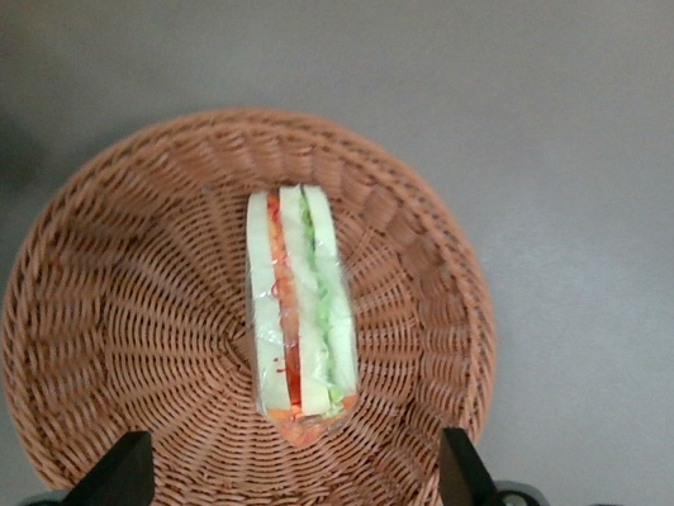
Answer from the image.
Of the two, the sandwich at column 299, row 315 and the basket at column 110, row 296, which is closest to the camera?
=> the sandwich
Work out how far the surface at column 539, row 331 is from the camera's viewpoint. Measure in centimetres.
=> 34.1 centimetres
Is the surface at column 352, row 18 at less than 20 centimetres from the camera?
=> no
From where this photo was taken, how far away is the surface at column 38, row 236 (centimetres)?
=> 29.0 centimetres
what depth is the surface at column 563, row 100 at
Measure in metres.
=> 0.332 metres
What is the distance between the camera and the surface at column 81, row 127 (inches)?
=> 13.5 inches
